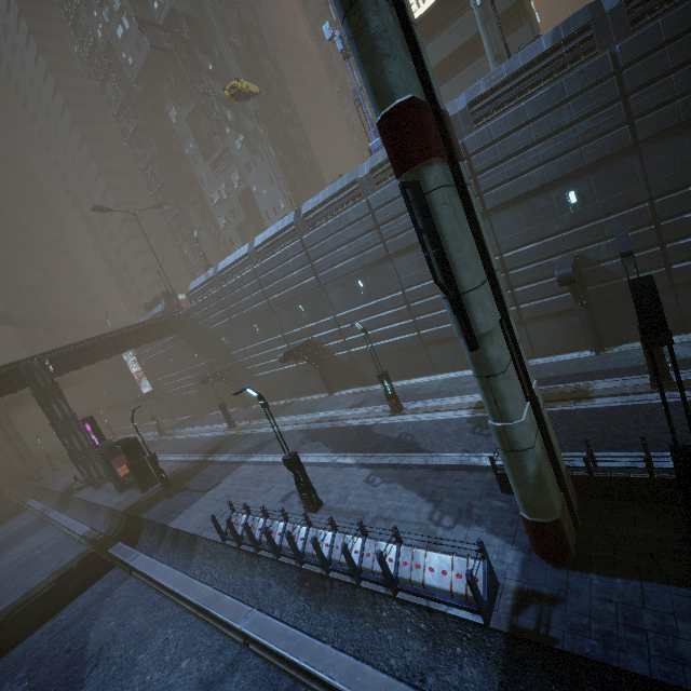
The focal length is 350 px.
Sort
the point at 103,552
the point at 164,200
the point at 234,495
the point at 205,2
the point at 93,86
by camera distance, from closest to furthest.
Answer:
1. the point at 234,495
2. the point at 103,552
3. the point at 205,2
4. the point at 164,200
5. the point at 93,86

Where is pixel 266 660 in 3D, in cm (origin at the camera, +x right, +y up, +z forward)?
(-221, -877, 963)

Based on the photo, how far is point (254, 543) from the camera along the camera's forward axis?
41.0 ft

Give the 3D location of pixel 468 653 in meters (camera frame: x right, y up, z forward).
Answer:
(2.62, -6.60, 7.39)

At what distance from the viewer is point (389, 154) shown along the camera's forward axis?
6691 millimetres

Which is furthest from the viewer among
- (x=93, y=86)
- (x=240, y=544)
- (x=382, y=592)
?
(x=93, y=86)

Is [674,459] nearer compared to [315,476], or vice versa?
[674,459]

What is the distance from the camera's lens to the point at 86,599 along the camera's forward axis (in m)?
16.2

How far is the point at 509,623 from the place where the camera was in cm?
711

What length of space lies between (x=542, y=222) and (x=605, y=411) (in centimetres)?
925

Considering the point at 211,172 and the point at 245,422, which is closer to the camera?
the point at 245,422

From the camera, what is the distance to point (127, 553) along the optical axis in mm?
17328

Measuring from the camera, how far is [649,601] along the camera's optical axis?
650cm

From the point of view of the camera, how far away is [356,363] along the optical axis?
26250mm

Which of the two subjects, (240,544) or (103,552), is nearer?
(240,544)

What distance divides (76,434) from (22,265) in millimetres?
68914

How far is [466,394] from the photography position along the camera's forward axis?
18078 millimetres

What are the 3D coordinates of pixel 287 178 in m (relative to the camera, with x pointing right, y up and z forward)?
(-7.23, 20.87, 43.22)

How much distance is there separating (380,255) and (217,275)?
57.6 feet

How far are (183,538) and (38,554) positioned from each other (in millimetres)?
16421

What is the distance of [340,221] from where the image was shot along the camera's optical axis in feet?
73.3

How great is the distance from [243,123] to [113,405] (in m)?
43.8

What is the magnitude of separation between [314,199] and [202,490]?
1990cm
